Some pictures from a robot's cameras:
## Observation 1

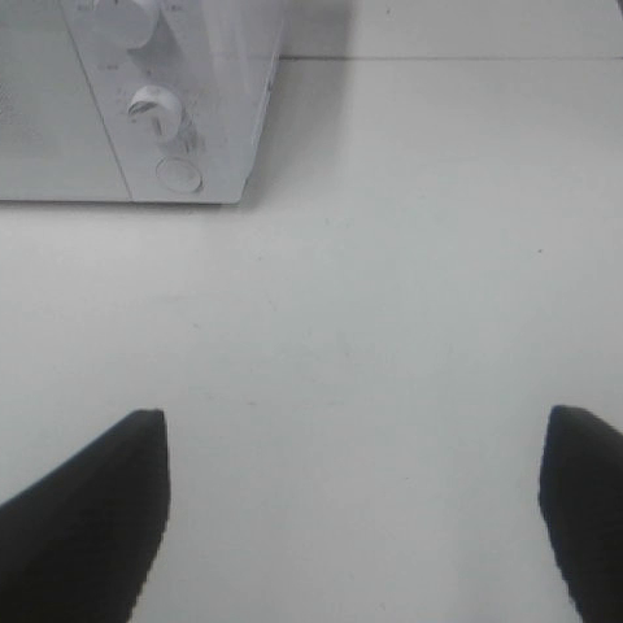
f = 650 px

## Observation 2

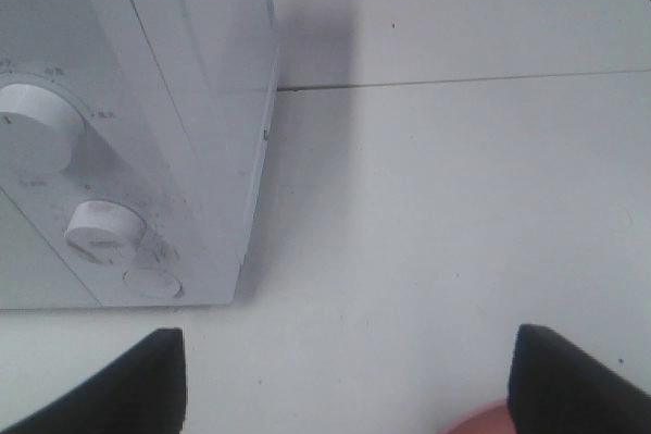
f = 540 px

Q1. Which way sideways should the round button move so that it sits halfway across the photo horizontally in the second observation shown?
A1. right

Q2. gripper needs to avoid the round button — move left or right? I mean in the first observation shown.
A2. right

